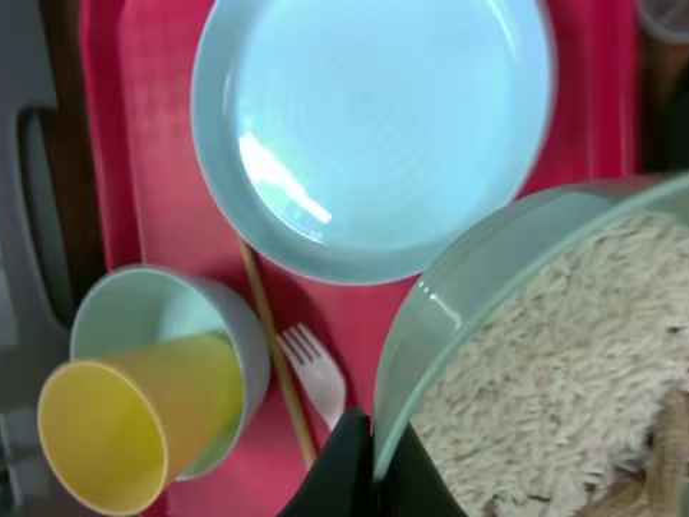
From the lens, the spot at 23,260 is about 297 mm away.
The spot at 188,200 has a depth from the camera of 294 mm.
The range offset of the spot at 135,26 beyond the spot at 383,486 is 224 mm.
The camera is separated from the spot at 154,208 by 305 mm.
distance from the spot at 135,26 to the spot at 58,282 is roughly 173 mm
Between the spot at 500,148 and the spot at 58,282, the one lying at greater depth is the spot at 58,282.
